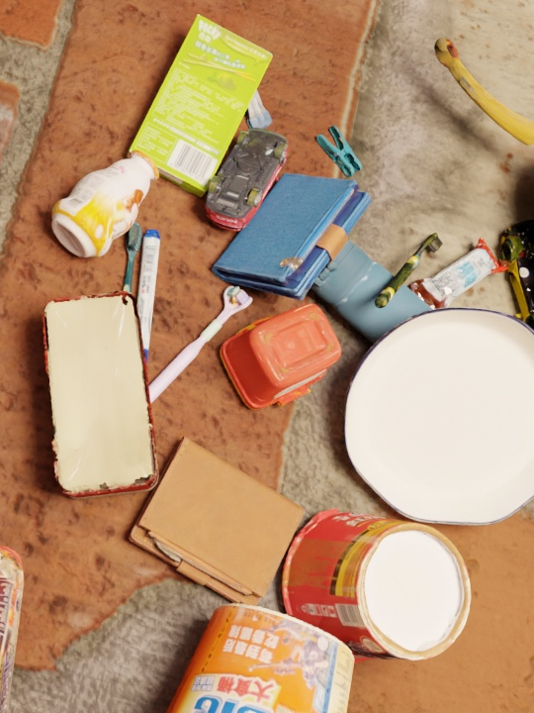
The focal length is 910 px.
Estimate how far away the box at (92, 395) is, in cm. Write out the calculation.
Endpoints: (87, 296), (105, 494)
Actual size ≈ 16.9 cm
Apparent size = √((105 − 87)² + (494 − 296)²) = 199 px
Depth = focal length × actual size / apparent size = 910 × 16.9 / 199 = 77.3 cm
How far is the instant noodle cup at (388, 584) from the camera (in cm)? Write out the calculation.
Endpoints: (281, 584), (470, 584)
Actual size ≈ 16.2 cm
Apparent size = 470 − 281 = 189 px
Depth = focal length × actual size / apparent size = 910 × 16.2 / 189 = 78.0 cm
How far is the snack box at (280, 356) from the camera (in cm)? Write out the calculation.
Endpoints: (230, 381), (334, 330)
Actual size ≈ 10.6 cm
Apparent size = √((334 − 230)² + (381 − 330)²) = 116 px
Depth = focal length × actual size / apparent size = 910 × 10.6 / 116 = 83.2 cm
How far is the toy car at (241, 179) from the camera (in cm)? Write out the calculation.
Endpoints: (275, 132), (216, 225)
Actual size ≈ 10.6 cm
Apparent size = √((275 − 216)² + (225 − 132)²) = 110 px
Depth = focal length × actual size / apparent size = 910 × 10.6 / 110 = 87.7 cm
